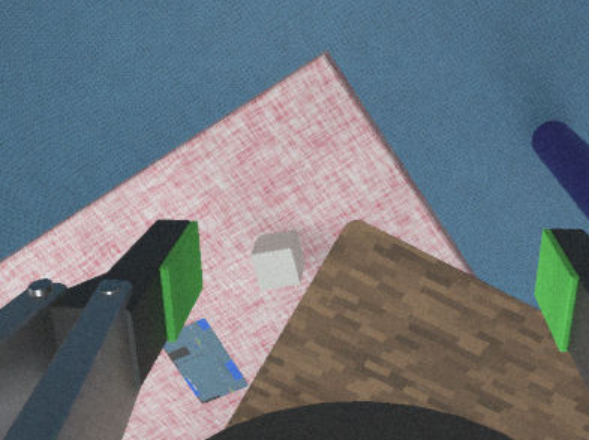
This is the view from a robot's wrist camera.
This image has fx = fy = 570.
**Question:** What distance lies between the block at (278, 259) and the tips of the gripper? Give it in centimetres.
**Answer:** 33.7 cm from the fingertips.

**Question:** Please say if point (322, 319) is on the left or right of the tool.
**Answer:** That's left.

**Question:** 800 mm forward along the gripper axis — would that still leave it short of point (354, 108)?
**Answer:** No

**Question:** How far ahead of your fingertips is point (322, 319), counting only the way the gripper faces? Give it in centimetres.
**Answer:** Roughly 31.4 cm.

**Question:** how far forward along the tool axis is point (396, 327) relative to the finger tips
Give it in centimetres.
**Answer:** Something like 31.4 cm.

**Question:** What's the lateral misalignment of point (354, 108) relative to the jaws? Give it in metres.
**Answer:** Best guess: 0.016 m to the left.

